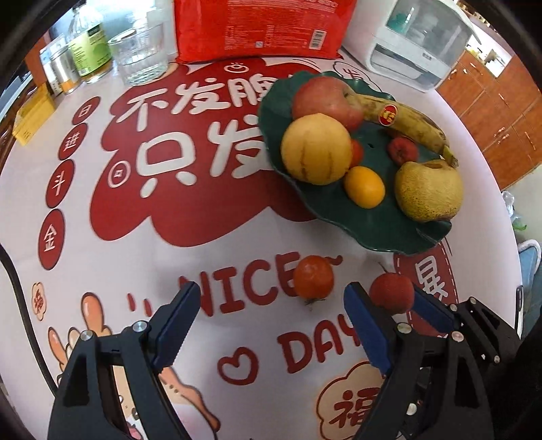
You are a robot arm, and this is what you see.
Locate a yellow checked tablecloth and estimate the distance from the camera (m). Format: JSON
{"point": null, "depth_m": null}
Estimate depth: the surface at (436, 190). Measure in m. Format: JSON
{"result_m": 0.123}
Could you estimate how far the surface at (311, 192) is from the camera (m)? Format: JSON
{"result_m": 0.146}
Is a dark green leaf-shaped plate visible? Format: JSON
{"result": true}
